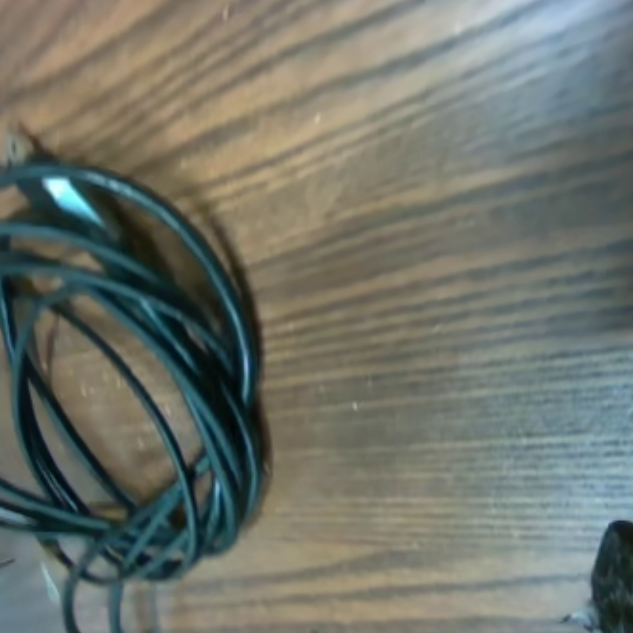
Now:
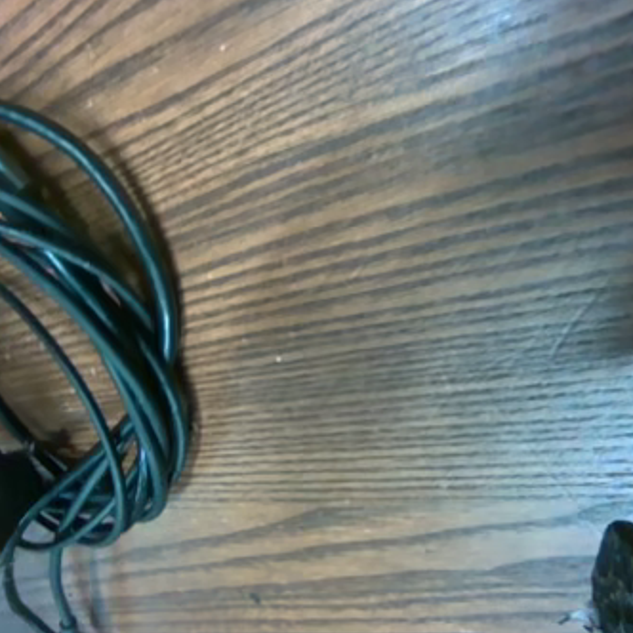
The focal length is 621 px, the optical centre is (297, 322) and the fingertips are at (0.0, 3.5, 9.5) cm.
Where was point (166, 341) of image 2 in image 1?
[245, 384]
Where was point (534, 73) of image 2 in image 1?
[621, 154]
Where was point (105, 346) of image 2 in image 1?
[187, 384]
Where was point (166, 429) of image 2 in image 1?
[241, 467]
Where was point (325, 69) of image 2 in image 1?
[415, 142]
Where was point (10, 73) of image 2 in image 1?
[110, 133]
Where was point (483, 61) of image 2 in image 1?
[571, 141]
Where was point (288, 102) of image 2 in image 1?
[378, 170]
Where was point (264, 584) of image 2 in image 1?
[326, 622]
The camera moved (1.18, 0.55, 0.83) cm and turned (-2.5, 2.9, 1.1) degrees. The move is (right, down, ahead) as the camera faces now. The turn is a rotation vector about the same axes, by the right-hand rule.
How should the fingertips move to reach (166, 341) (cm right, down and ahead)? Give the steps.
Match in image 1: (245, 384)
Lens distortion: small
With the camera's turn undone = (245, 384) rotated by (2.5, -2.9, -1.1) degrees = (214, 358)
Shift in x = 214 − 166 = 48 px
Pixels from centre = 214 − 297 = -83 px
Depth = (focal length × move right − pixels from centre × move ahead) / shift = (621 × 1.18 − (-83) × 0.83) / 48 = (732.78 − (-68.89)) / 48 = 801.67 / 48 = 16.7 cm
Right of the camera = (x − centre x) × depth / focal length = (166 − 297) × 16.7 / 621 = -3.5 cm
Down from the camera = (y − centre y) × depth / focal length = (341 − 322) × 16.7 / 621 = 0.5 cm
Offset = (right, down, depth) − fingertips = (-3.5, 0.5, 16.7) − (0.0, 3.5, 9.5) = (-3.5, -3.0, 7.2) cm
If I closed now, would that point be between the fingertips? no
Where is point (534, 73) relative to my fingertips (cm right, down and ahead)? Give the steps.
Match in image 1: (621, 154)
Lens distortion: small
With the camera's turn undone = (621, 154) rotated by (2.5, -2.9, -1.1) degrees = (582, 123)
Shift in y = 123 − 73 = 50 px
Pixels from centre = 123 − 322 = -199 px
Depth = (focal length × move down − pixels from centre × move ahead) / shift = (621 × 0.55 − (-199) × 0.83) / 50 = (341.55 − (-165.17)) / 50 = 506.72 / 50 = 10.1 cm
Right of the camera = (x − centre x) × depth / focal length = (534 − 297) × 10.1 / 621 = 3.9 cm
Down from the camera = (y − centre y) × depth / focal length = (73 − 322) × 10.1 / 621 = -4.0 cm
Offset = (right, down, depth) − fingertips = (3.9, -4.0, 10.1) − (0.0, 3.5, 9.5) = (3.9, -7.5, 0.6) cm
If I closed now, would that point be between the fingertips? no
